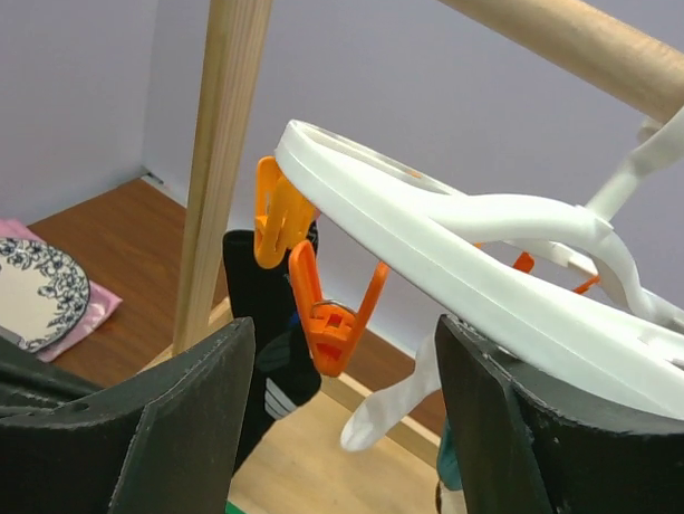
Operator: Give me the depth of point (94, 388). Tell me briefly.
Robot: The distance from the camera to point (94, 388) is 19.6 cm.
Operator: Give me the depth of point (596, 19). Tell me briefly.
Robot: The distance from the camera to point (596, 19) is 20.5 cm.
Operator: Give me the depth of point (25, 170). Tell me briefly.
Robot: The distance from the camera to point (25, 170) is 68.8 cm.
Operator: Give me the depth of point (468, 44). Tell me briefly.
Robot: The distance from the camera to point (468, 44) is 55.4 cm.
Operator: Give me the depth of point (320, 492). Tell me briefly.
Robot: The distance from the camera to point (320, 492) is 55.8 cm.
